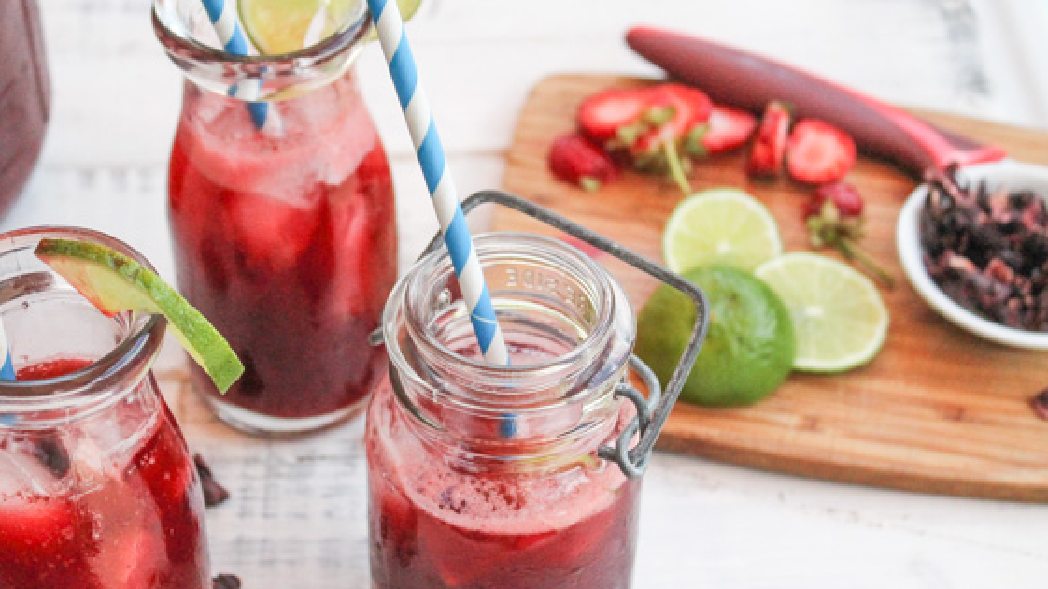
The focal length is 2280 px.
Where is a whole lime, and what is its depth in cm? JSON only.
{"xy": [729, 341], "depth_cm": 71.2}
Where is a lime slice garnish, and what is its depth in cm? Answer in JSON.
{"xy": [141, 296], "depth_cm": 56.7}
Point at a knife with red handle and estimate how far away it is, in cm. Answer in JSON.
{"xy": [806, 98], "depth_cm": 82.3}
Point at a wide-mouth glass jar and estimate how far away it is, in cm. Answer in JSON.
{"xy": [277, 210], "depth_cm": 67.2}
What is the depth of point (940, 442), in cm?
72.6
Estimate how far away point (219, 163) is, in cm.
67.1
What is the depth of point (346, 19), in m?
0.655
